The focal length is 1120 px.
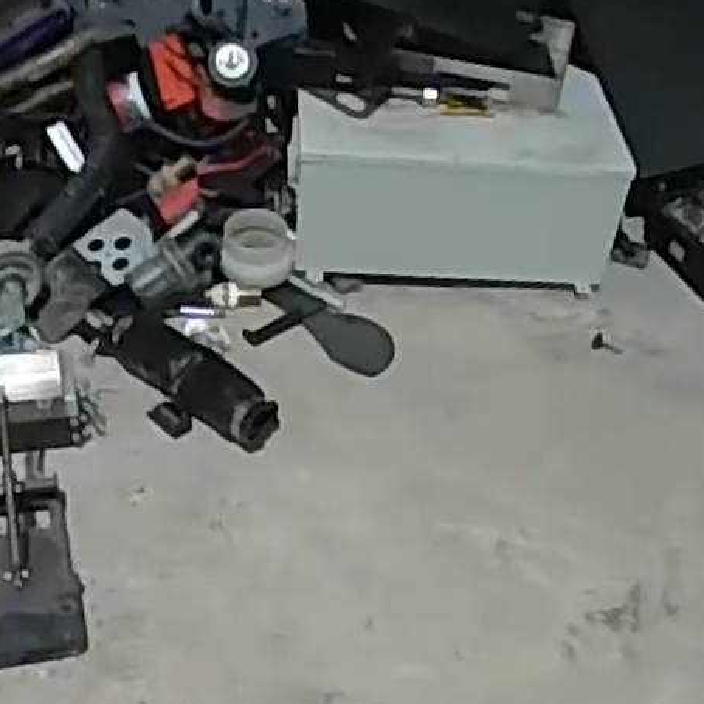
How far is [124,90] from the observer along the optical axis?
5.124 feet

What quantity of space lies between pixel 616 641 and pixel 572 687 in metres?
0.076

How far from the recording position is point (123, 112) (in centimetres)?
155.9

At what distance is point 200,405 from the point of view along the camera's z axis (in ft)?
4.269

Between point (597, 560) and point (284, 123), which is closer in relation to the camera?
point (597, 560)

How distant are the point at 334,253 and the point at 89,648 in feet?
2.081

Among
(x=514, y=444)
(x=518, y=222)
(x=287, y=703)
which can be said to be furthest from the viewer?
(x=518, y=222)

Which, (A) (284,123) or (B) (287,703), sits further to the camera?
(A) (284,123)

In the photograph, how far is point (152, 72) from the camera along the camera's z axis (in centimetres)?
156.0

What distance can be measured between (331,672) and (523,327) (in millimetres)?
579

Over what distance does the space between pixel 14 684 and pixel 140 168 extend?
0.766 metres

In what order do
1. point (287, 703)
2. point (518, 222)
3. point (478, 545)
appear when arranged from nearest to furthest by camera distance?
point (287, 703) < point (478, 545) < point (518, 222)

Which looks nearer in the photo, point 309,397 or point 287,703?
point 287,703

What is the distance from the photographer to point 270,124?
1.616 metres

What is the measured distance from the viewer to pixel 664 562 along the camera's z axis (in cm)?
120.1

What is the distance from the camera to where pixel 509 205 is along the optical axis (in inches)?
58.18

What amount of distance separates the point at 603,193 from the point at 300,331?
1.394 feet

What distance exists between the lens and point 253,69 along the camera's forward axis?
1.550 metres

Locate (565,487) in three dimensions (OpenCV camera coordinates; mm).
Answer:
(252, 160, 1315)

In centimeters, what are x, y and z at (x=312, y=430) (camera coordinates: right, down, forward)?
(-4.7, 9.3, 132.6)

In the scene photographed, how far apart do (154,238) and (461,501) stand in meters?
0.548

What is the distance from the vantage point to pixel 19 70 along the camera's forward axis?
158.2 centimetres

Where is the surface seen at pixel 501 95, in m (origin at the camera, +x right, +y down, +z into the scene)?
(0.196, -0.334, 1.495)
